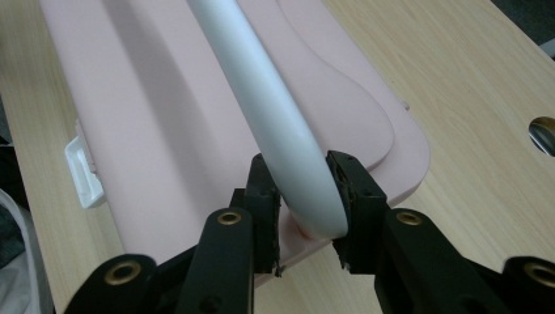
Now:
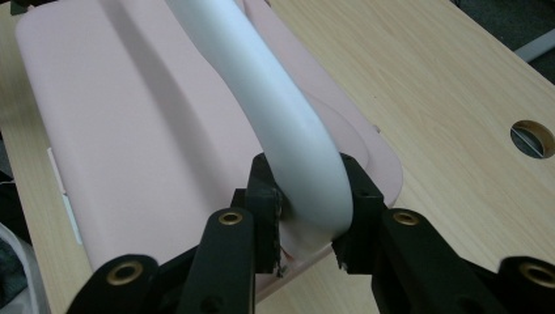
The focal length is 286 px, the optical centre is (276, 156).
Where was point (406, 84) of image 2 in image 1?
[425, 71]
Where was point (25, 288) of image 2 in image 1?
[21, 253]
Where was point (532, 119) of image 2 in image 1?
[551, 116]
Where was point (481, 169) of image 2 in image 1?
[495, 163]
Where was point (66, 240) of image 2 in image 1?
[65, 206]
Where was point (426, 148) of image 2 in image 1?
[441, 138]
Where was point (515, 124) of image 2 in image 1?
[534, 121]
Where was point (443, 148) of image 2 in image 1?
[458, 139]
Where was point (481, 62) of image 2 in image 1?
[503, 54]
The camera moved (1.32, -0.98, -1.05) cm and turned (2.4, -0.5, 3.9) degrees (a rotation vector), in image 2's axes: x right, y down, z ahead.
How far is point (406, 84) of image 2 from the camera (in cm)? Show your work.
Match in image 1: (425, 71)
Lens distortion: small
Corrected for the turn = (425, 71) rotated by (-2.4, 0.5, -3.9) degrees = (421, 74)
Disparity in x = 421 − 406 = 15 px
Pixels from centre = 421 − 276 = 145 px
Depth = (focal length × move right − pixels from centre × move ahead) ÷ disparity = (286 × 1.32 − 145 × (-1.05)) ÷ 15 = (377.52 − (-152.25)) ÷ 15 = 529.77 ÷ 15 = 35.3 cm
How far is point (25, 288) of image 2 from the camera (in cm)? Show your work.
Match in image 1: (21, 253)
Lens distortion: small
Corrected for the turn = (21, 253) rotated by (-2.4, 0.5, -3.9) degrees = (29, 283)
Disparity in y = 283 − 288 = -5 px, too small to triangulate
Estimated depth ≈ 30.9 cm
